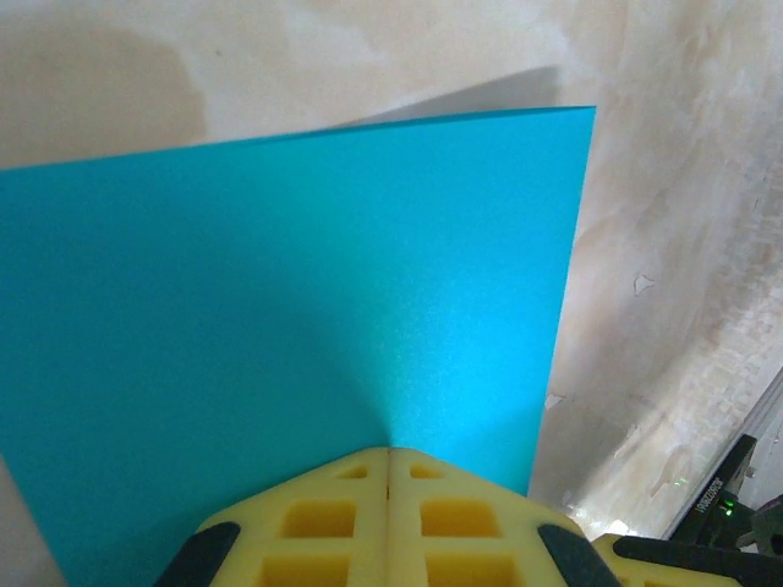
Prompt: Along the hand's own axes, what displacement gets it to the blue paper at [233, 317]?
A) right: 2.0 cm, up: 4.2 cm, back: 1.5 cm
B) left: 2.0 cm, up: 4.2 cm, back: 1.5 cm
C) left: 2.0 cm, down: 4.2 cm, back: 1.5 cm
D) right: 2.0 cm, down: 4.2 cm, back: 1.5 cm
Response: B)

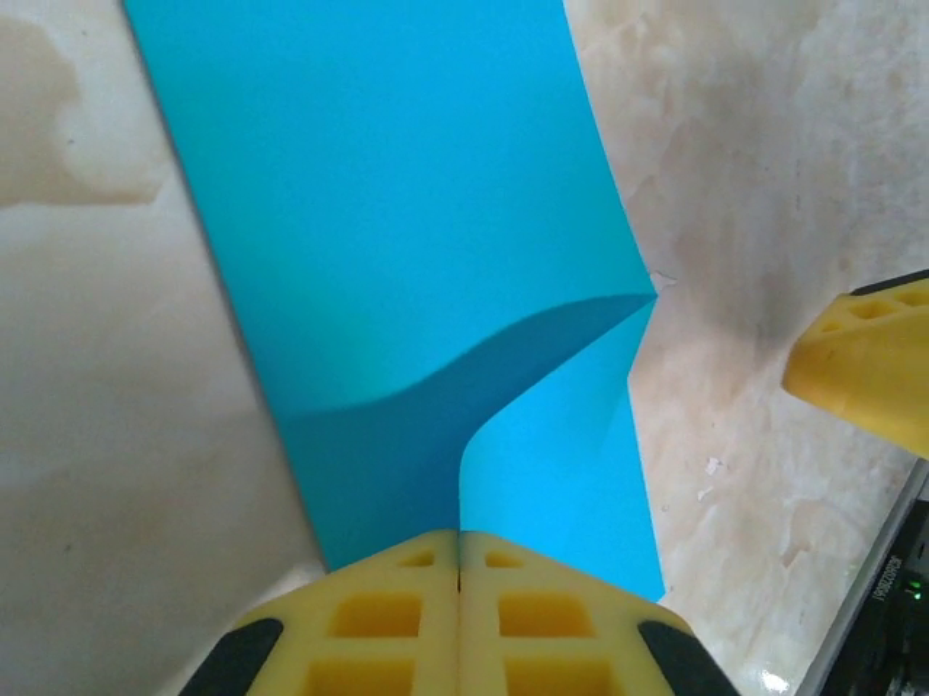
Prompt: Along the hand's own axes, what displacement gets it to the teal sheet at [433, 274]?
A) left: 0.5 cm, up: 3.6 cm, forward: 4.1 cm
B) left: 0.5 cm, down: 3.6 cm, forward: 4.1 cm
Response: A)

